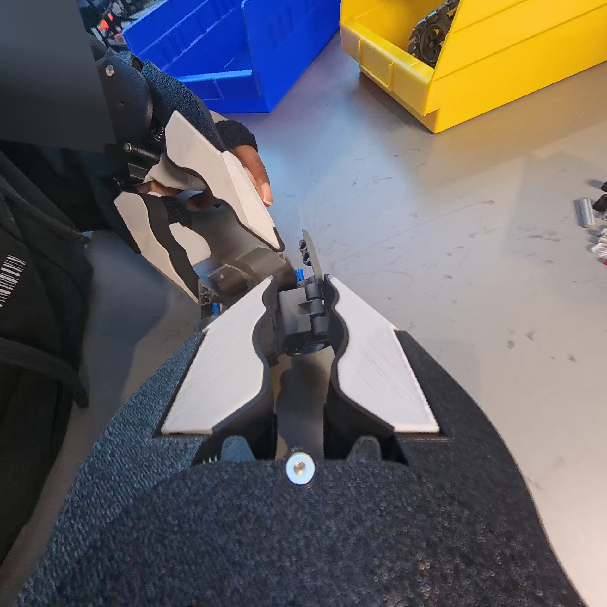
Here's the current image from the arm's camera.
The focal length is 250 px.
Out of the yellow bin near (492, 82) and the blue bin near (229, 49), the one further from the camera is the blue bin.
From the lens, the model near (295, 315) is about 0.133 metres away.
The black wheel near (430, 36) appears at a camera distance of 0.270 metres.
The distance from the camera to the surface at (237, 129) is 0.174 metres.
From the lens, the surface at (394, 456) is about 0.064 metres away.
